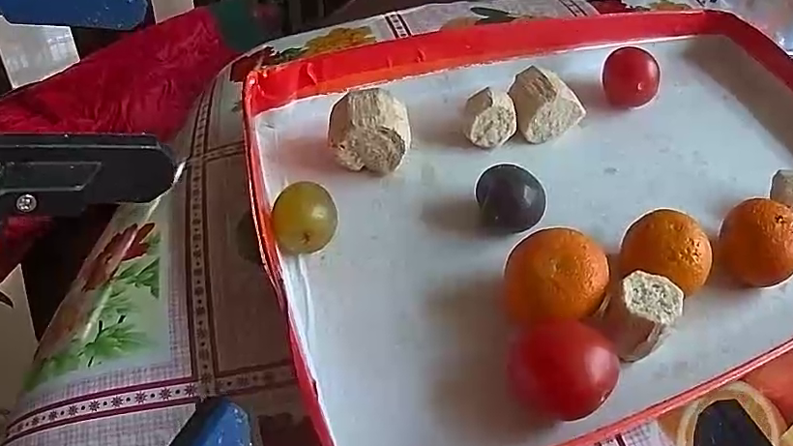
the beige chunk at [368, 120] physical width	3 cm
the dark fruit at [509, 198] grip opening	3 cm
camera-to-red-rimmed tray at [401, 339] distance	20 cm
